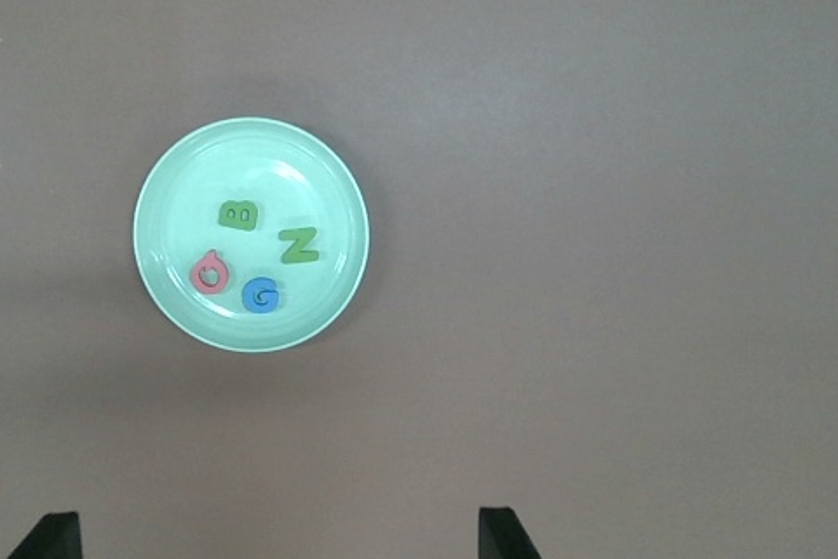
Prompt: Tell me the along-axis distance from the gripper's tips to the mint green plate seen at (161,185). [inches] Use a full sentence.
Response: Along where the gripper points, the separation between its tips and the mint green plate seen at (161,185) is 16.6 inches.

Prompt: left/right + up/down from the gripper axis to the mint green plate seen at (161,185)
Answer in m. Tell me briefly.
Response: It's 0.124 meters to the left and 0.089 meters up.

